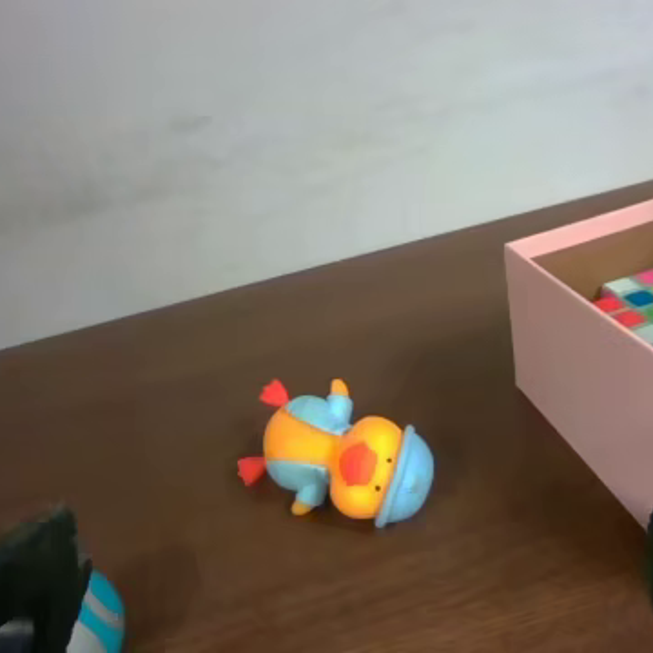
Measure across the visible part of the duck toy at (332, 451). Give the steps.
True size ≈ 9.6 cm
Edge pixels: (265, 429), (430, 484)
Size in pixels = √((430 − 265)² + (484 − 429)²) = 174 px
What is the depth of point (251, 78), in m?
0.53
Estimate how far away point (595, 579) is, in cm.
26.2
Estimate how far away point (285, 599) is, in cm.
28.5
